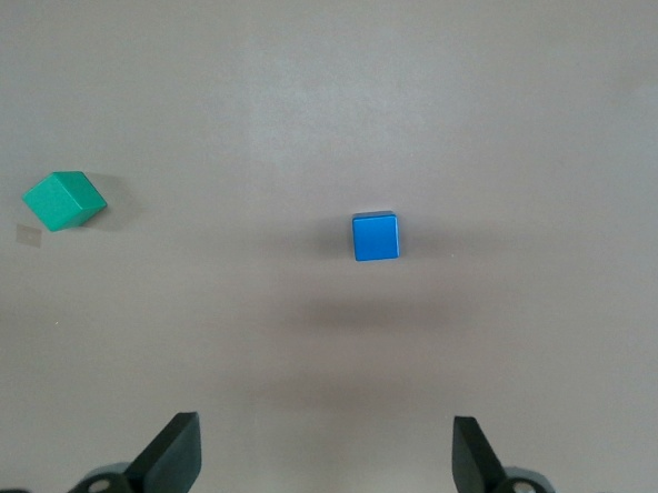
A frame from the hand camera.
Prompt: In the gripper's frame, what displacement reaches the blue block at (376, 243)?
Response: Right 3.4 centimeters, up 5.0 centimeters and forward 32.9 centimeters.

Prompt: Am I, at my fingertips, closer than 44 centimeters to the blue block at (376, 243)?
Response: Yes.

